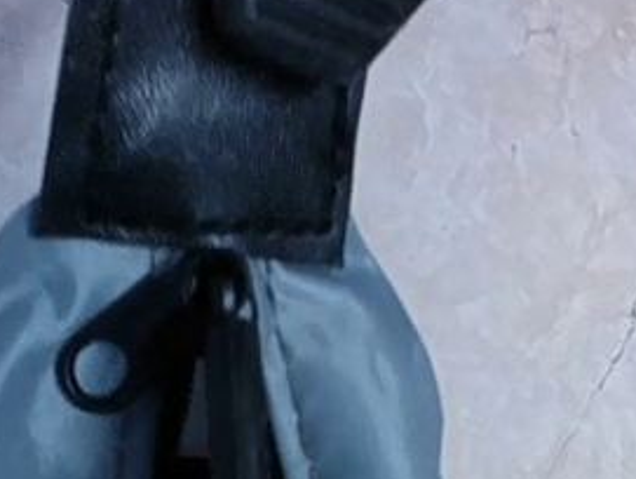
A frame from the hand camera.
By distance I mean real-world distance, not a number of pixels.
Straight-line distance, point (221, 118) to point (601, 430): 17.0 cm.
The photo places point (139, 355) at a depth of 7.6 cm.
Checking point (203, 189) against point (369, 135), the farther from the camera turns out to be point (369, 135).
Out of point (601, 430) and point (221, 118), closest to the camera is point (221, 118).
